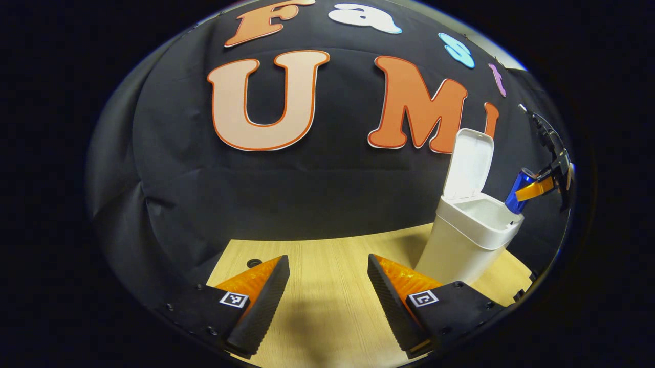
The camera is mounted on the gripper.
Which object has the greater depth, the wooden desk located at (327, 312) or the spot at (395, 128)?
The spot at (395, 128).
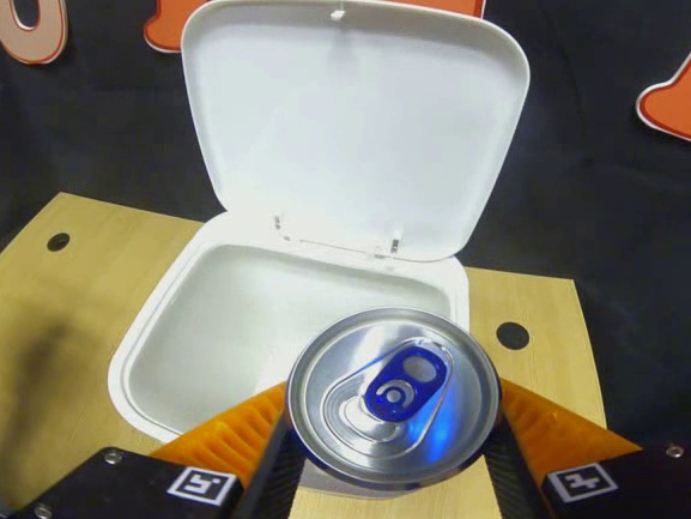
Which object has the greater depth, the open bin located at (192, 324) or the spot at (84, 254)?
The spot at (84, 254).
